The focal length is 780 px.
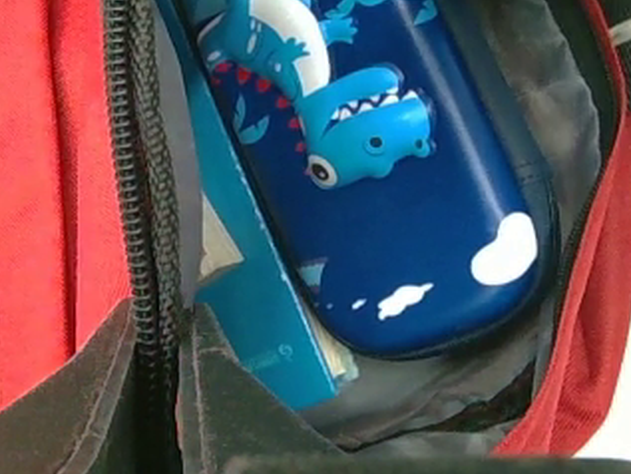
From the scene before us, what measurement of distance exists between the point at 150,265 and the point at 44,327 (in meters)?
0.148

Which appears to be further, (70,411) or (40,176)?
(40,176)

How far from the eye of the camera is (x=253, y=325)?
1.076 ft

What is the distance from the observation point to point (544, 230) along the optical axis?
276 millimetres

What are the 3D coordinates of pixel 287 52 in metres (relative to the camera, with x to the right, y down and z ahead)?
(-0.011, -0.069, 0.290)

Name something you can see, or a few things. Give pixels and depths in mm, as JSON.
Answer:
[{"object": "light blue book", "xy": [251, 277], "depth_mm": 326}, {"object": "blue dinosaur pencil case", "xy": [351, 88], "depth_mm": 282}]

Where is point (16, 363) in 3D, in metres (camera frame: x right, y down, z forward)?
(-0.103, 0.044, 0.258)

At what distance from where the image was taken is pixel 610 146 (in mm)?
267

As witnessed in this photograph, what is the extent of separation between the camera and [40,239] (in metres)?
0.254

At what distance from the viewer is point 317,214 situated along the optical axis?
30.1 cm

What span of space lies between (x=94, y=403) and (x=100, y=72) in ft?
0.586

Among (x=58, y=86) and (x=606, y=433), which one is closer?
(x=58, y=86)

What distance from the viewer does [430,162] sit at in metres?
0.277

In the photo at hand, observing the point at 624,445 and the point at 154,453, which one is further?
the point at 624,445

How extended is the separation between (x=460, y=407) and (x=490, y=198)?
0.084 meters

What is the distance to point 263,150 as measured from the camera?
30.7 centimetres

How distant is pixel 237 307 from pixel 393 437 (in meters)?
0.080

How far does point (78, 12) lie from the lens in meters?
0.250
